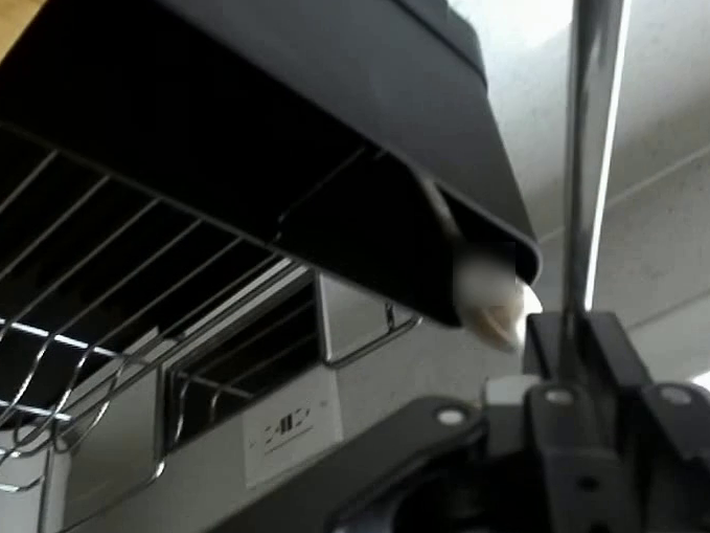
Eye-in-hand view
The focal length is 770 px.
What's the z-distance of pixel x=624, y=175 from the camera? Measure in centimetres. Roughly is fine. Return JSON.
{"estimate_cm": 54}

Tell which is farther away: pixel x=376, y=393 or pixel x=135, y=179. Return JSON.
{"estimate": "pixel x=376, y=393"}

Guess how far pixel x=493, y=207 is from the lens. Measure in centimetres. Roughly is fine. Return JSON.
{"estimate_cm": 26}

I'm checking: pixel x=365, y=8 further than 10 cm from the camera? Return JSON.
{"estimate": true}

Work out how far pixel x=460, y=406 is from the camera's viewpoint. Measure in centimetres. Roughly is fine. Return JSON.
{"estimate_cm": 12}

what depth is pixel x=656, y=237 at
Measure in centimetres. Roughly is fine. Return JSON.
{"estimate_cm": 53}

What's the spatial distance between pixel x=376, y=393 and pixel x=460, y=406? Measure in centimetres. Roughly is fine. Return JSON.
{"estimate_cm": 54}

